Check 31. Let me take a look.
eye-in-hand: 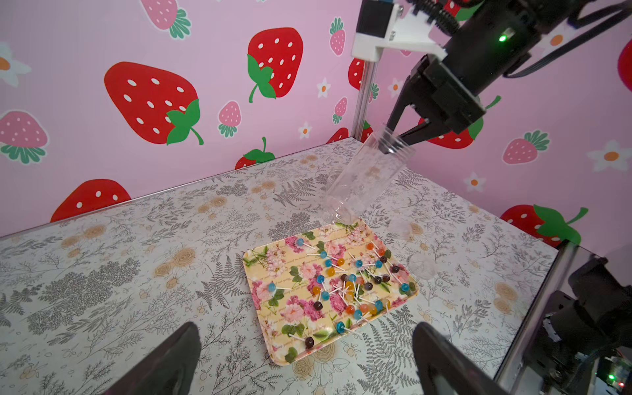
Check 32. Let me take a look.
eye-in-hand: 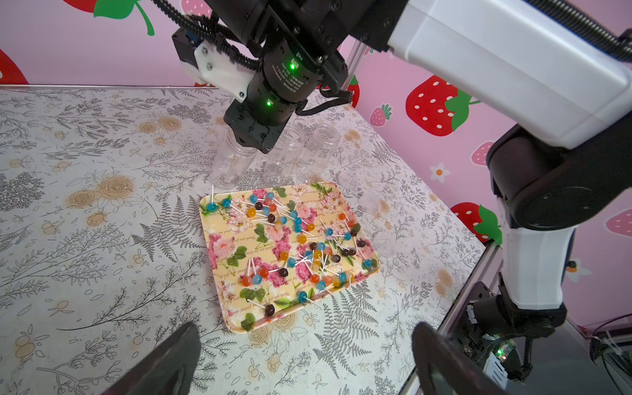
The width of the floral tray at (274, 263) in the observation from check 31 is 0.207 m.
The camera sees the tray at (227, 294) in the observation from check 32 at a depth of 0.308 m.
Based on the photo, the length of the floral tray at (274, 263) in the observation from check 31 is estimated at 0.291 m.
